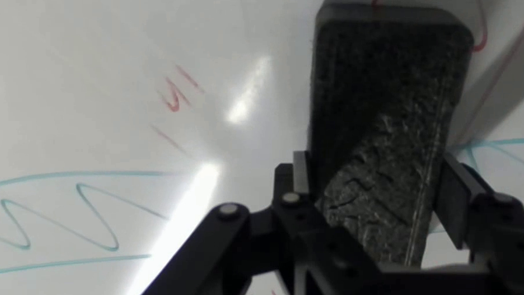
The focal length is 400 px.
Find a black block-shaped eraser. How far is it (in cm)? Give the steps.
Location: (385, 90)
Edges: (310, 126), (446, 139)
Apparent size = sqrt((446 - 310)^2 + (139 - 126)^2) = 137 px
True size: about 4.9 cm
Depth = focal length * true size / apparent size = 400 * 4.9 / 137 = 14.3 cm
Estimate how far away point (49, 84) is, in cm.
18.1
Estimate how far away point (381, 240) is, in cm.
15.8
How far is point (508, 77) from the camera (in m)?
0.157
